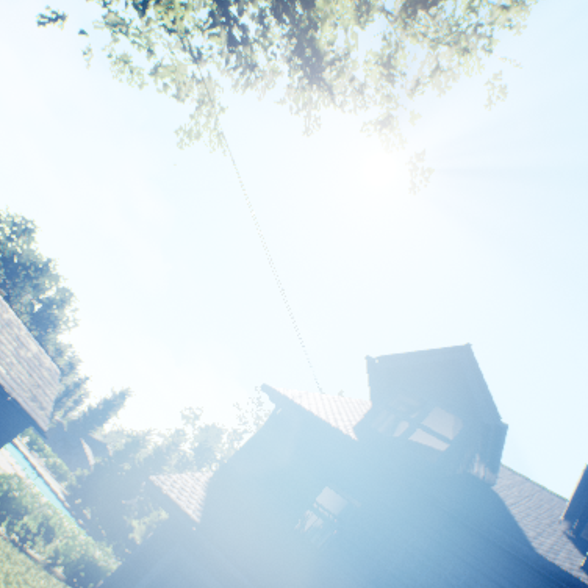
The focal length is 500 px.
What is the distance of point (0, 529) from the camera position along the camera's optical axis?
17.1 metres

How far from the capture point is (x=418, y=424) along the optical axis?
11.0 m

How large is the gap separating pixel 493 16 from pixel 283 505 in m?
12.5

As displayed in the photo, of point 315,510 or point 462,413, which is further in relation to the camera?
point 462,413

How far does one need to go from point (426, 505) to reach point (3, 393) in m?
16.3

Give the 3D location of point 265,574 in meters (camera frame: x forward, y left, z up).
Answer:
(7.71, 0.48, -4.72)

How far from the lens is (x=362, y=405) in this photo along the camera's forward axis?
48.2 ft

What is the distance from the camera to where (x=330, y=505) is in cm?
1528

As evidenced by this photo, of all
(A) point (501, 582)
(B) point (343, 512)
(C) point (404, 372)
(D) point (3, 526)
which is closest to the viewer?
(A) point (501, 582)

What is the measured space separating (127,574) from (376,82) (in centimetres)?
1166

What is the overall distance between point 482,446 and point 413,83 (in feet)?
27.3

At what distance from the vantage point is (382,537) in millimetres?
8886

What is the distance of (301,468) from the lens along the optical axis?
34.0 feet

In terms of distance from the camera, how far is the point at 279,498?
989cm

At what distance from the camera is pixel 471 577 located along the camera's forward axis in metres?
8.04

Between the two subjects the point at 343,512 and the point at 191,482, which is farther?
the point at 343,512

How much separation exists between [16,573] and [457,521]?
1075 centimetres

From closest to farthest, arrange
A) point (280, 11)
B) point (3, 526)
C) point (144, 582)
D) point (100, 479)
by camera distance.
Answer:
point (144, 582)
point (280, 11)
point (3, 526)
point (100, 479)

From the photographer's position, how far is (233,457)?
1073 centimetres

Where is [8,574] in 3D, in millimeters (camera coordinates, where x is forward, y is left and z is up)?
(10801, 6784, -6682)

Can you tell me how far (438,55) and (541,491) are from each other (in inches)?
449

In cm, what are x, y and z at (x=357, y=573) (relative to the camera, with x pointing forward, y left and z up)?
(845, -116, -512)
